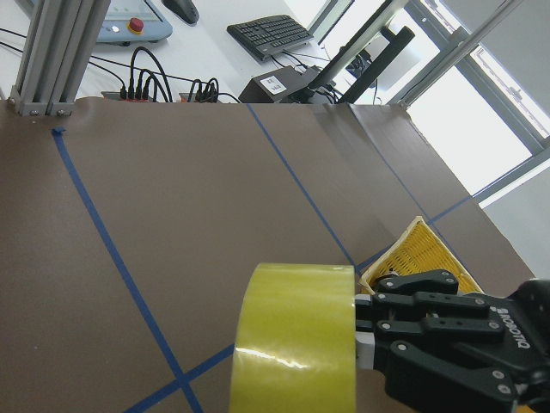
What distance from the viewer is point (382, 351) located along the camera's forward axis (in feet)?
0.69

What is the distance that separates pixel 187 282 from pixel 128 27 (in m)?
0.62

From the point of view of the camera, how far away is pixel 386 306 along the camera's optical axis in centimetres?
23.9

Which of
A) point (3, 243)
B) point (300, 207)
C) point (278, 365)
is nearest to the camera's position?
point (278, 365)

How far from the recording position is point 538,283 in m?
0.24

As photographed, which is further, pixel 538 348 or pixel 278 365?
pixel 538 348

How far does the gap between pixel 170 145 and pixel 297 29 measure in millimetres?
1055

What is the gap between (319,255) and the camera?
68.6cm

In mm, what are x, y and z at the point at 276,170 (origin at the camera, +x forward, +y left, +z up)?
(752, -2, 71)

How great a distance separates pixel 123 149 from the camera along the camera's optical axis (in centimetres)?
56.0

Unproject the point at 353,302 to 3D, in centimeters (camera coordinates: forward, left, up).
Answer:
(19.3, -3.8, -4.6)

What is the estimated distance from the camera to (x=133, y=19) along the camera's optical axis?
0.85 metres

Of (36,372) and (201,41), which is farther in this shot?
(201,41)

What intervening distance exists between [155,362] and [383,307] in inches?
11.28

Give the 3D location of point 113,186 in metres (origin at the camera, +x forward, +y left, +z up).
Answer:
(0.518, 0.209, 0.028)

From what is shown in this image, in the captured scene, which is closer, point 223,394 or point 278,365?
point 278,365

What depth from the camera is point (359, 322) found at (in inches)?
9.24

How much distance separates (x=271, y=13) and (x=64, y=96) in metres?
1.15

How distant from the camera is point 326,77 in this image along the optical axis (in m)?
1.01

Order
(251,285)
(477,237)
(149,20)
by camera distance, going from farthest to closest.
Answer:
(477,237) > (149,20) > (251,285)

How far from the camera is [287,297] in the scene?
0.19 meters

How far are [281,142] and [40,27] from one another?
0.48 meters

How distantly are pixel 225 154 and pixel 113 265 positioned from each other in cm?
29.8
